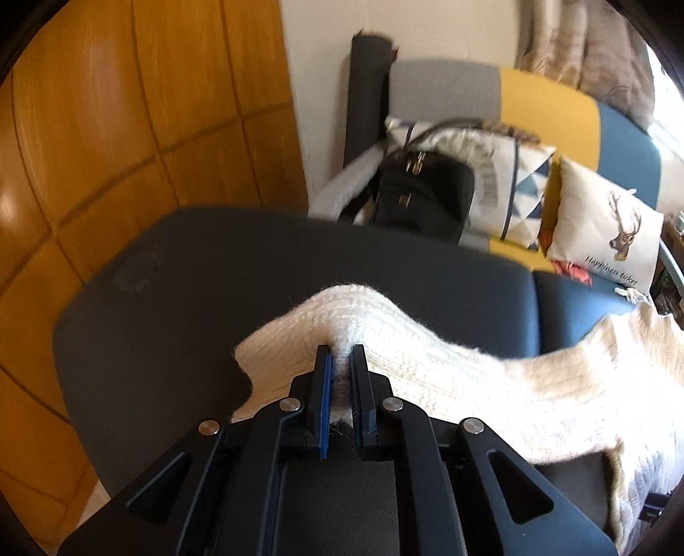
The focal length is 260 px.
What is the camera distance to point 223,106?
693 mm

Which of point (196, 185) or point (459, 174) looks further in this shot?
point (196, 185)

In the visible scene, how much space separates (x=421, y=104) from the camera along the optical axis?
655 mm

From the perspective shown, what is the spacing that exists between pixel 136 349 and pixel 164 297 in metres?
0.103

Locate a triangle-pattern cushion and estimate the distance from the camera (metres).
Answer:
(513, 188), 0.539 metres

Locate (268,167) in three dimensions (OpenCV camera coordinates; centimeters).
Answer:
(-29.6, -50.1, 101.5)

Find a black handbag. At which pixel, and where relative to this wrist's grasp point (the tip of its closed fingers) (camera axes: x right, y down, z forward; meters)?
(423,197), offset (0.215, -0.251, 0.471)

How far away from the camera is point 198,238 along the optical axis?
47.8 centimetres

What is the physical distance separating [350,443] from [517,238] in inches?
27.38

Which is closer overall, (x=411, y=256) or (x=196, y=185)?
(x=411, y=256)

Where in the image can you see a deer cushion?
(607, 231)

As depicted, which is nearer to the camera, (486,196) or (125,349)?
(125,349)

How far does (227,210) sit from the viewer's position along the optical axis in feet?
1.796

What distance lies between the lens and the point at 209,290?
1.186 ft

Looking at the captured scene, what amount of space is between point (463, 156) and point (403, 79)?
0.360 meters

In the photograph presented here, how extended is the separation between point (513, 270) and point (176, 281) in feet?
1.770

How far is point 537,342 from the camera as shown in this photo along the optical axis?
0.769ft

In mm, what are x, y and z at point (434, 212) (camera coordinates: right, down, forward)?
(233, -173, 583)

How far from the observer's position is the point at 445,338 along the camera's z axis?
10.26 inches

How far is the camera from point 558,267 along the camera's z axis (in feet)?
1.825
